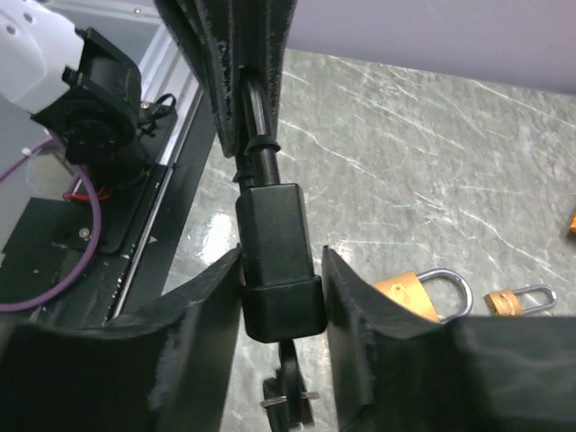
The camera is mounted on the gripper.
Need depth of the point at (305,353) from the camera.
33.1 cm
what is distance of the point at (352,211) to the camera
40.1 cm
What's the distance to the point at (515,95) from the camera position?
50.5 cm
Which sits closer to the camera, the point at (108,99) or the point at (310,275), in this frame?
the point at (310,275)
